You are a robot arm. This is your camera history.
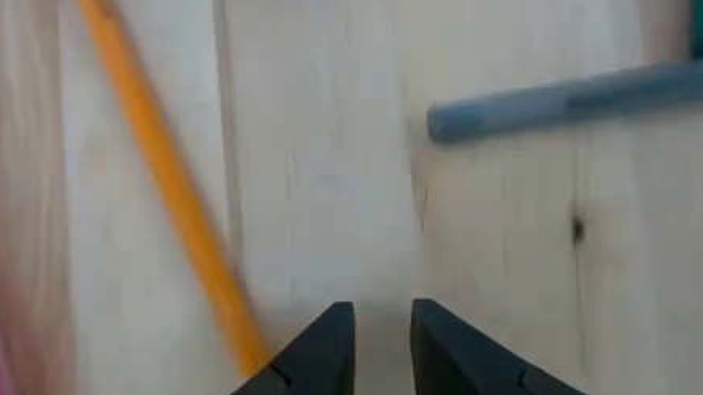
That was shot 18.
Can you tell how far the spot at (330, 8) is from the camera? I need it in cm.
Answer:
I'd say 12.6 centimeters.
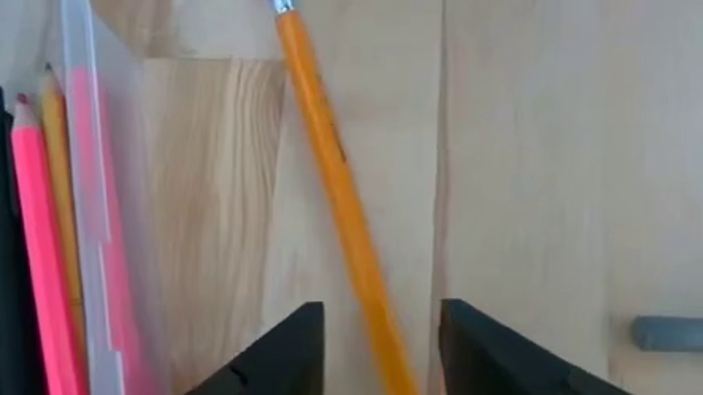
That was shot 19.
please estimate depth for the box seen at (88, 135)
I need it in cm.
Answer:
13.7 centimeters from the camera.
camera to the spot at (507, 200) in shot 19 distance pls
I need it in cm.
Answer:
It's roughly 13.7 centimeters from the lens.
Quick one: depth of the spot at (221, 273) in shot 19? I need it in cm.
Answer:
It's 13.7 centimeters away.
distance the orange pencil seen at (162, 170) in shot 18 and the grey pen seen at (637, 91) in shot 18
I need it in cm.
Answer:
Straight line: 10.7 centimeters.
